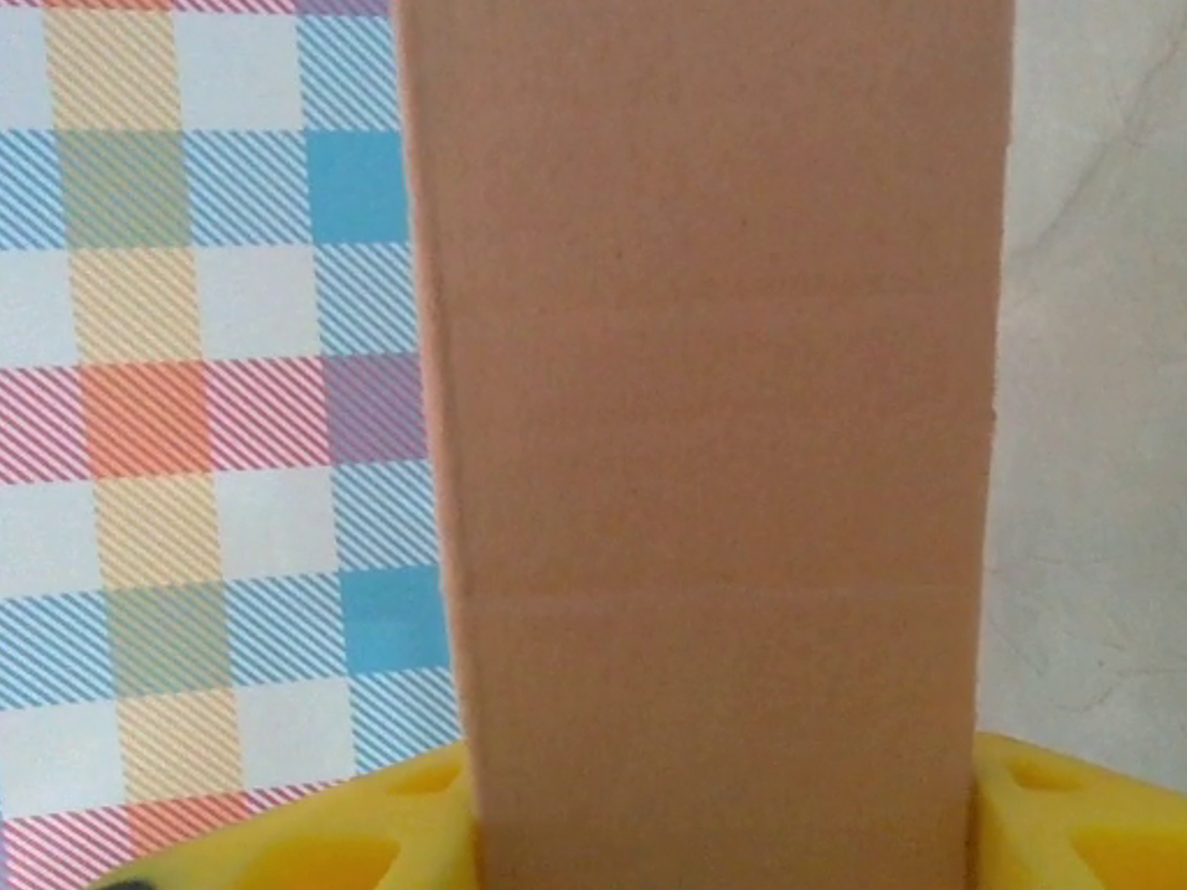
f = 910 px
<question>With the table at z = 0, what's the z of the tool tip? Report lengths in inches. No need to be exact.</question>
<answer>The drop is 6 inches.</answer>
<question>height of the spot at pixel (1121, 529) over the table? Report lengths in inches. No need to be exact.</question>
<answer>Its height is 0 inches.</answer>
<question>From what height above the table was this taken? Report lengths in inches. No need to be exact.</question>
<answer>It's 7 inches up.</answer>
